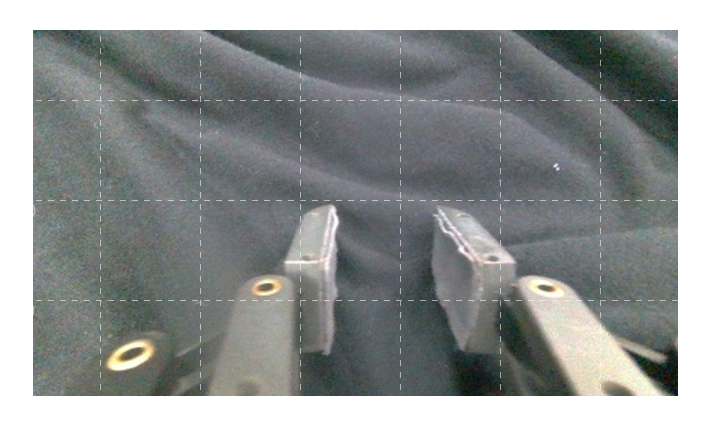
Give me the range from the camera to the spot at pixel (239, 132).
From the viewpoint of this photo, the spot at pixel (239, 132) is 12.7 cm away.
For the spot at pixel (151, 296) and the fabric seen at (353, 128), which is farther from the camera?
From the camera's viewpoint, the farther of the spot at pixel (151, 296) and the fabric seen at (353, 128) is the fabric seen at (353, 128).
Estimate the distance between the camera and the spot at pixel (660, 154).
Measured from the camera, the spot at pixel (660, 154) is 12.3 cm away.
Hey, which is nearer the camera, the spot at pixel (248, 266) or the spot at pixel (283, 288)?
Depth-wise, of the spot at pixel (248, 266) and the spot at pixel (283, 288), the nearer is the spot at pixel (283, 288).
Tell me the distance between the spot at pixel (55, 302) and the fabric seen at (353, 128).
The distance from the spot at pixel (55, 302) to the fabric seen at (353, 128) is 10.6 cm.
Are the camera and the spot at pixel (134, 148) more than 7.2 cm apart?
yes
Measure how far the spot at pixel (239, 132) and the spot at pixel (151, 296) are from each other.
The actual distance between the spot at pixel (239, 132) and the spot at pixel (151, 296) is close to 6.4 cm.
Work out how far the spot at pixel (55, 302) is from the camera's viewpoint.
The distance between the lens and the spot at pixel (55, 302) is 9.6 cm.
